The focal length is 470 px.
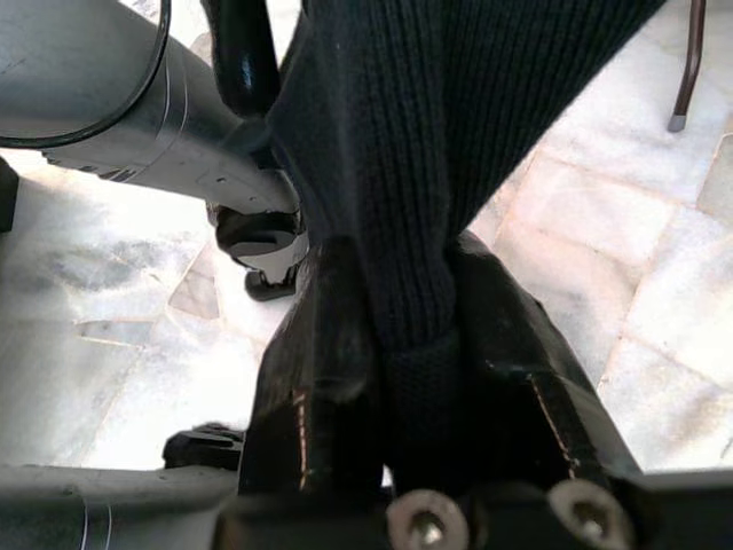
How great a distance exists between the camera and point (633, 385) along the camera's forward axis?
28.87 inches

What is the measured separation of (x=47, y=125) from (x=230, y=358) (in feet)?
1.967

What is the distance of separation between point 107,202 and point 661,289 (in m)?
1.021

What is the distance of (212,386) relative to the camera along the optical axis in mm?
759

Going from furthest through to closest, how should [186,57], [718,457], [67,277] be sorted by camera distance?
[67,277]
[718,457]
[186,57]

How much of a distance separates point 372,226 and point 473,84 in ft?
0.078

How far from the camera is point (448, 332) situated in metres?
0.063

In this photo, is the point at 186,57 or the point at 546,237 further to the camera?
the point at 546,237

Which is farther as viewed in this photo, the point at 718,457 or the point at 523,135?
the point at 718,457

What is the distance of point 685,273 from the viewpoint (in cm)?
78.3

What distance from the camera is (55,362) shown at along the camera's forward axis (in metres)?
0.795

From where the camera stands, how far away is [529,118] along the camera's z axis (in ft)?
0.213

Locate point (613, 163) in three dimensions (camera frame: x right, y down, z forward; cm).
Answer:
(46.0, -19.5, 85.4)

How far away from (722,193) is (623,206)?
6.94 inches

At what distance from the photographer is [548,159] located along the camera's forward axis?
0.864 m

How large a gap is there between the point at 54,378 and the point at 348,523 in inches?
35.95

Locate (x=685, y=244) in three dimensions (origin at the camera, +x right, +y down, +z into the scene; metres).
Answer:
(0.557, -0.042, 0.799)

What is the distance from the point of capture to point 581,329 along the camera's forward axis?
2.510 ft

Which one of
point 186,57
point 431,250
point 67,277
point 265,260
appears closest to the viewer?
point 431,250

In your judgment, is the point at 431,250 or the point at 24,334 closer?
the point at 431,250

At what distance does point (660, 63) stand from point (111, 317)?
3.772ft

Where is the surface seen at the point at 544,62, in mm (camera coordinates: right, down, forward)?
(24, -27, 61)

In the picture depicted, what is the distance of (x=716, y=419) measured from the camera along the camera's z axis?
2.330 feet
